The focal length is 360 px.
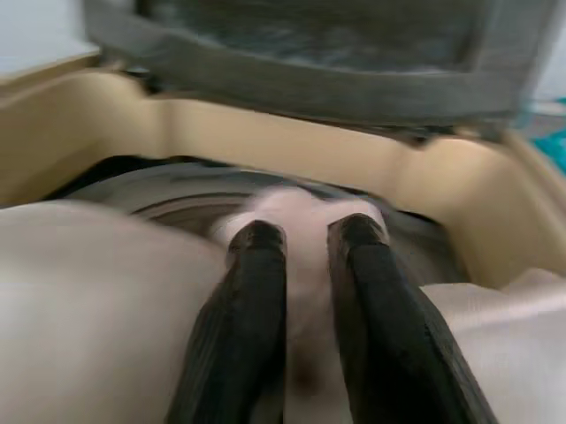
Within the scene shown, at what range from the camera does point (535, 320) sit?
8.4cm

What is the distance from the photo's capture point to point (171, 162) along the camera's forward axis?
1.309 ft

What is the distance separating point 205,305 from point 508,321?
0.070m

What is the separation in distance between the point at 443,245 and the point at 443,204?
0.125 ft

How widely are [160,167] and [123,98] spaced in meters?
0.080

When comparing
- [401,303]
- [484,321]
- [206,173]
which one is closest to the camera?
[401,303]

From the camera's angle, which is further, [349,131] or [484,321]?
[349,131]

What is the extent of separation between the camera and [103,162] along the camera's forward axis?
39.2cm

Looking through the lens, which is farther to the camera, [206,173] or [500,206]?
[206,173]

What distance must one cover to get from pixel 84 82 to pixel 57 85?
22 millimetres

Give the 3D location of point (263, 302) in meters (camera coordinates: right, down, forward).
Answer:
(-0.003, 0.016, 0.060)

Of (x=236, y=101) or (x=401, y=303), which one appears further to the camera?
(x=236, y=101)

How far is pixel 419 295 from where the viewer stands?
6.1cm

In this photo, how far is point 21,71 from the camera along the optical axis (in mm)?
318

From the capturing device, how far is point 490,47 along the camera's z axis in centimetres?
28.8

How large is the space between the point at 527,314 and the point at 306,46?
0.964 feet

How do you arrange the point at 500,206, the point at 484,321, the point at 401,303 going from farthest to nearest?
the point at 500,206, the point at 484,321, the point at 401,303

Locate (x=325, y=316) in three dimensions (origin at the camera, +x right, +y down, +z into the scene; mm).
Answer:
(10, 26, 86)

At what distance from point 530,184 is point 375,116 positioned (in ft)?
0.442

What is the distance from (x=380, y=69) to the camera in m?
0.316

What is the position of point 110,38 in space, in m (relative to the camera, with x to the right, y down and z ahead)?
(-0.161, -0.161, 0.341)

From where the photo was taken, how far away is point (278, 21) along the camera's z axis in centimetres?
31.8

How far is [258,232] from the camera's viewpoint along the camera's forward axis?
80 millimetres
